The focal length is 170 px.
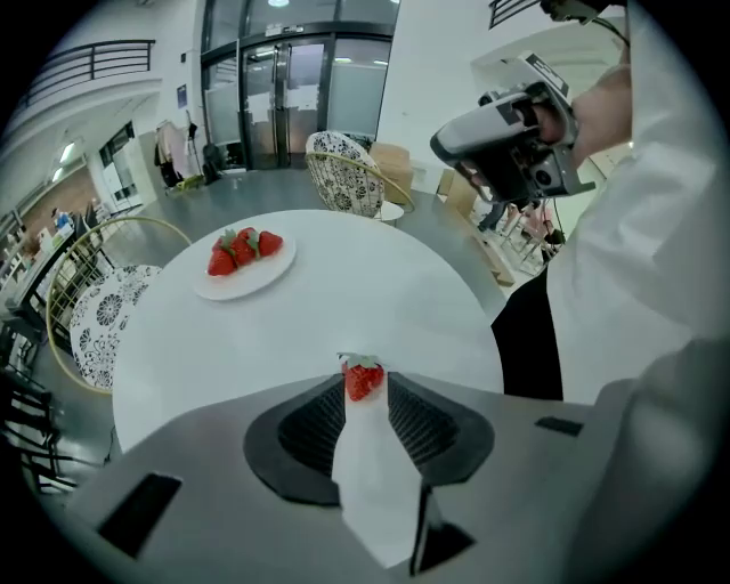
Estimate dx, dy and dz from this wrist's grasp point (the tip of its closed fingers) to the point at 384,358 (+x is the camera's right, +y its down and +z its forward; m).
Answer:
(0.009, 0.011, 0.046)

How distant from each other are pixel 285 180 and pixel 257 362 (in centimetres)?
319.1

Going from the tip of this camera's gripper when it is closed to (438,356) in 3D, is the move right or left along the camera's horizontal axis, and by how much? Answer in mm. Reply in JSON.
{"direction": "right", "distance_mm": 65}

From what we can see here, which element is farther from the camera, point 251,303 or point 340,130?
point 340,130

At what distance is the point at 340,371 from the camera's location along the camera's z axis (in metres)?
0.14

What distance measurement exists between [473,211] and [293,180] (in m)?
3.34

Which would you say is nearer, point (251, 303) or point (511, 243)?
point (251, 303)

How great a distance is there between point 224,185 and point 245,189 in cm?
71.3

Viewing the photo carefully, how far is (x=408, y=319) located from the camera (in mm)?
187

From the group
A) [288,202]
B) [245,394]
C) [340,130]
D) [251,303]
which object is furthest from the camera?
[340,130]

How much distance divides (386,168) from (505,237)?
2.46 meters

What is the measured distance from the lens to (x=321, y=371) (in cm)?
14.1

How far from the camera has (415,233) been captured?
183.5 cm

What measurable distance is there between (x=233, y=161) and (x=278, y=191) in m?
1.93

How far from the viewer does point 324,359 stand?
0.15 m

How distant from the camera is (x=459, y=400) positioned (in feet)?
0.21

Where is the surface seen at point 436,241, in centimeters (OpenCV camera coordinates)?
(77.5, -55.3, 181.4)

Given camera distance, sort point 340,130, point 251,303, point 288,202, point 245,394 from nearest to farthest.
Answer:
point 245,394 → point 251,303 → point 288,202 → point 340,130

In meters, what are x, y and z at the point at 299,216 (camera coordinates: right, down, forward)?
(-0.131, -0.145, 0.307)

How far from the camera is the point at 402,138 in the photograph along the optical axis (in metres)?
2.21

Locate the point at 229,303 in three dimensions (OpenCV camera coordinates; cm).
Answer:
(-15.7, 1.5, 16.7)

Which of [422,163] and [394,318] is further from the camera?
[422,163]

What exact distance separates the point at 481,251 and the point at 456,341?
2.27m

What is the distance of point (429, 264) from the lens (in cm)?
25.9

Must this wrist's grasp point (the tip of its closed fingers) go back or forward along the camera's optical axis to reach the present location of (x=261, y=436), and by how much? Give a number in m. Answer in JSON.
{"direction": "back", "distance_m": 0.065}

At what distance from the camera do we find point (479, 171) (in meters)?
0.13

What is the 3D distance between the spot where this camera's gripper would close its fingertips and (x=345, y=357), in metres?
0.05
